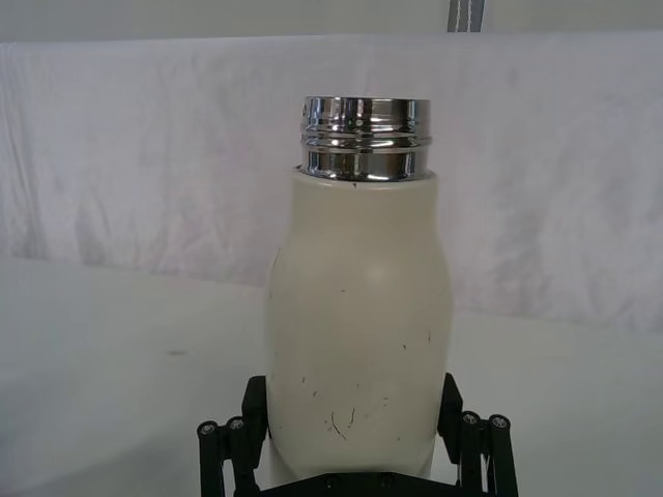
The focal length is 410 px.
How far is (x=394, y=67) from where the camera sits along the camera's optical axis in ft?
1.529

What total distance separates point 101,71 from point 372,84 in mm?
373

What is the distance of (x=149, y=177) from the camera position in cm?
58.2

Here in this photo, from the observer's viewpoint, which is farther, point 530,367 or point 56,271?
point 56,271

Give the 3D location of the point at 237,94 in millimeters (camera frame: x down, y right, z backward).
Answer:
(-203, -124, -515)

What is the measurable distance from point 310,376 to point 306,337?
0.046 feet

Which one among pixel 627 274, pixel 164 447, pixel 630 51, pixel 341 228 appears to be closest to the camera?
pixel 341 228

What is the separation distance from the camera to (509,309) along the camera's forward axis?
531mm

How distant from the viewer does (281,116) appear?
20.11 inches

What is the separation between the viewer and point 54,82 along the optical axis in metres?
0.571

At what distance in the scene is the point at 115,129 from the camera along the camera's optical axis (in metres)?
0.570

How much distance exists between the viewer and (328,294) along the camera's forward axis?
0.392ft

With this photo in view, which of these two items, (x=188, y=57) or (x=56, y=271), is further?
(x=56, y=271)

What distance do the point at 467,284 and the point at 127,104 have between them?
1.701ft

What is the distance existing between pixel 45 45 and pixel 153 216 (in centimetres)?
27.3

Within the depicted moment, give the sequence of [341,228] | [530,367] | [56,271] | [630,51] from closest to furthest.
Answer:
[341,228], [530,367], [630,51], [56,271]

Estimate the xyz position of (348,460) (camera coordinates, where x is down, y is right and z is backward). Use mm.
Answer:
(70, 4, -138)

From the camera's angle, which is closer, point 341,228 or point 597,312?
point 341,228

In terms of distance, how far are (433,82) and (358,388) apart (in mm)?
425

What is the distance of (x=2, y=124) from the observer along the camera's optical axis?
611mm

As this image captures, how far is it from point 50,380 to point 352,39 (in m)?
0.462

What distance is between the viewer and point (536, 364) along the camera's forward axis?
379 mm

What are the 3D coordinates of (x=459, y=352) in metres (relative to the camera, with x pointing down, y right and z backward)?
(0.095, 0.121, -0.398)
